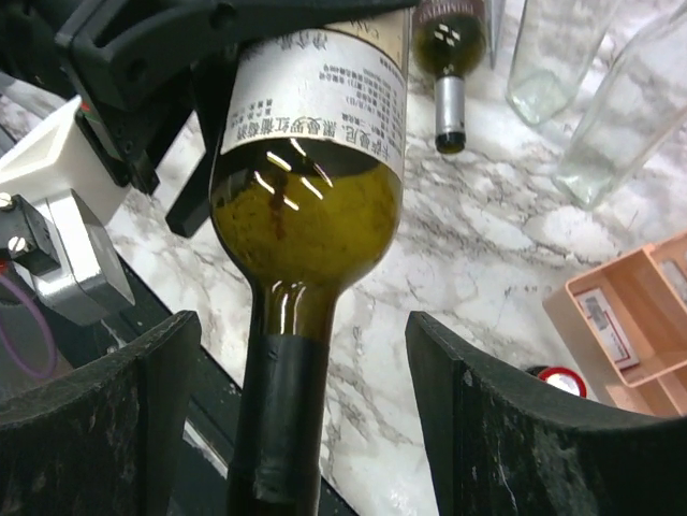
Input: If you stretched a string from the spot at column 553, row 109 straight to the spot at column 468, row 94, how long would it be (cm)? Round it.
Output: 9
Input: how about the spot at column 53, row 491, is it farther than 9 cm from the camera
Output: No
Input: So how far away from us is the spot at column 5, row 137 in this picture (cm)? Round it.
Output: 63
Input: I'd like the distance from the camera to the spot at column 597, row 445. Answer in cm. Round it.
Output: 5
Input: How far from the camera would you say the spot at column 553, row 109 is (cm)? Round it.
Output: 47
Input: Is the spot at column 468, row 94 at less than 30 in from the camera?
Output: Yes
